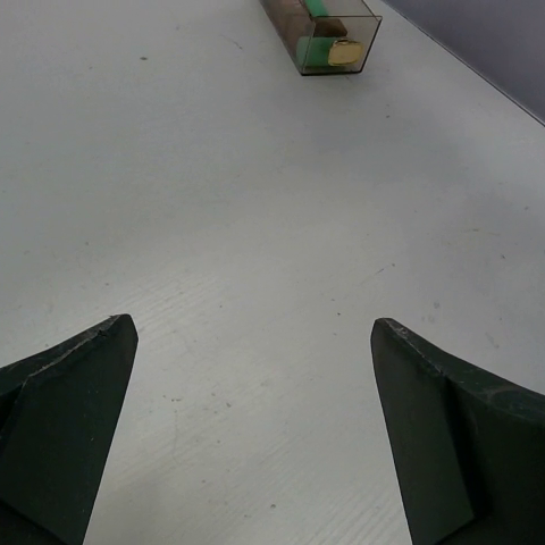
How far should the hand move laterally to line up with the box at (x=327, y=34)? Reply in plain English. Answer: 0.066 metres to the right to line up with the box.
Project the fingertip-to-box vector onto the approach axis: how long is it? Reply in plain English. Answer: About 0.416 metres.
